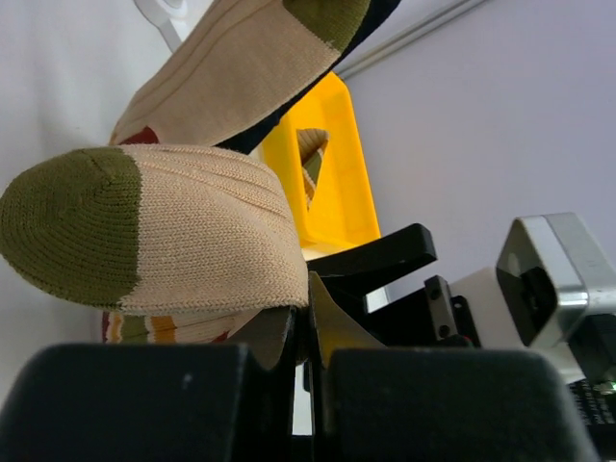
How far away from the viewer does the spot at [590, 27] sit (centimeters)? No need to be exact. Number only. 71
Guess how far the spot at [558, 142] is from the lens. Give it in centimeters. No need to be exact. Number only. 73
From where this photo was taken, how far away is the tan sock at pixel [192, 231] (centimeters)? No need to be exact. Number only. 10
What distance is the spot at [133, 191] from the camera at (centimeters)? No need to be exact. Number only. 10
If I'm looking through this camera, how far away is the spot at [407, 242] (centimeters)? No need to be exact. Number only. 19
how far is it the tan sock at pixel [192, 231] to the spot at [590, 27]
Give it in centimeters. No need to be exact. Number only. 91
